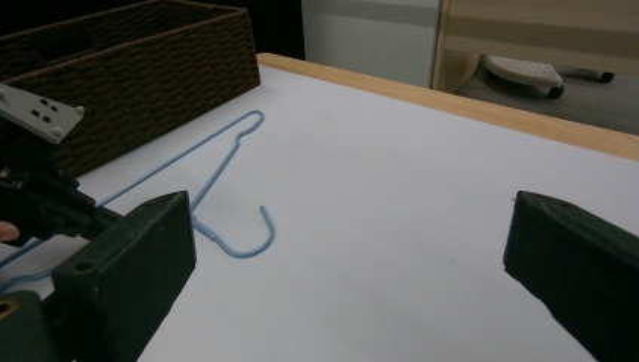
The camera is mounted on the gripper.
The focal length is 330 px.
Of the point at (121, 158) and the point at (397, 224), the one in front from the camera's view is the point at (397, 224).
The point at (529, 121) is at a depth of 0.417 metres.
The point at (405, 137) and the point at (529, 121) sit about 0.166 metres from each other.
